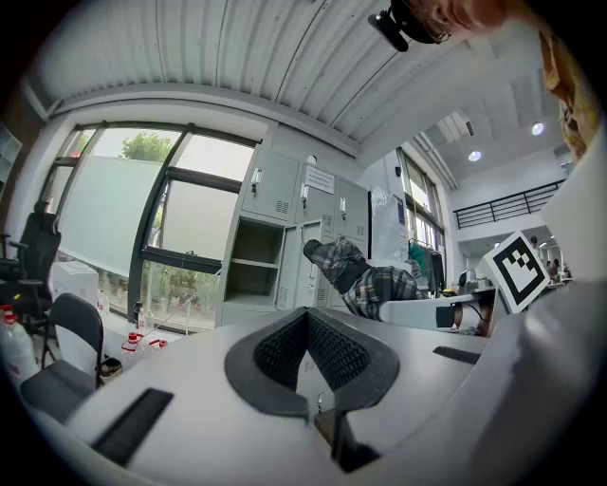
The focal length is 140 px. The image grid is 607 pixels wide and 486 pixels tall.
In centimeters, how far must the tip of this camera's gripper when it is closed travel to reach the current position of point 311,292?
46.3

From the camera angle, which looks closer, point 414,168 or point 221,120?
point 221,120

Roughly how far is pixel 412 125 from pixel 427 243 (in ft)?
10.305

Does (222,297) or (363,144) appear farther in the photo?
(363,144)

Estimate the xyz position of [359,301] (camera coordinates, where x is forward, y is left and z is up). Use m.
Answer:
(0.157, -0.067, -0.072)

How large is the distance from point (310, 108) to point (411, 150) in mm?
3809

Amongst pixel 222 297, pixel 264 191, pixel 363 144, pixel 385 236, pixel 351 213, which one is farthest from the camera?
pixel 363 144

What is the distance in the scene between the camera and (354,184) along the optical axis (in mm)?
1063

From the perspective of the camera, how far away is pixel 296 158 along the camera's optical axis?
872 mm

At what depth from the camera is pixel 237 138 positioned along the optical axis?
149.0 centimetres

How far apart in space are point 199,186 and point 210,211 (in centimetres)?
31.6

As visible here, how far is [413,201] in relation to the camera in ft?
9.521

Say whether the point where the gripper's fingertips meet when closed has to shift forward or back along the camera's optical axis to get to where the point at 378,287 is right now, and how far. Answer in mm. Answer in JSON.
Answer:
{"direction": "forward", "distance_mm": 38}

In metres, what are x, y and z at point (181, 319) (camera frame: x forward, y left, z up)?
(1.060, 1.209, -0.774)

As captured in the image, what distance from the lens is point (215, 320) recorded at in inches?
22.21

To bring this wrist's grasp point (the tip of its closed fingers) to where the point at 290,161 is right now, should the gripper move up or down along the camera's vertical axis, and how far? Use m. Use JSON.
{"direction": "up", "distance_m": 0.566}

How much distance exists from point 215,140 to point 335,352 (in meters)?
2.185

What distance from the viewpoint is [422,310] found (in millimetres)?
106

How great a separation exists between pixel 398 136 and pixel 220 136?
2.154 m

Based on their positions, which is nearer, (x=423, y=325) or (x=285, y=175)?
(x=423, y=325)

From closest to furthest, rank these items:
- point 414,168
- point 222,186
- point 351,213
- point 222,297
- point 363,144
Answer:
1. point 222,297
2. point 351,213
3. point 222,186
4. point 363,144
5. point 414,168

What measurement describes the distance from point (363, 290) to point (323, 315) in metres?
0.088

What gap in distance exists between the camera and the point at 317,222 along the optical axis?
0.612m

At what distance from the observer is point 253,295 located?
2.824 feet

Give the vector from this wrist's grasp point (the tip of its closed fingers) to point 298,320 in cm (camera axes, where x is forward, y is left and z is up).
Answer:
(-1.9, 1.2, -0.1)

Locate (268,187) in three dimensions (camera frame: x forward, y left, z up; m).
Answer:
(0.767, 0.196, 0.305)

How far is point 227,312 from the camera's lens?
0.595 meters
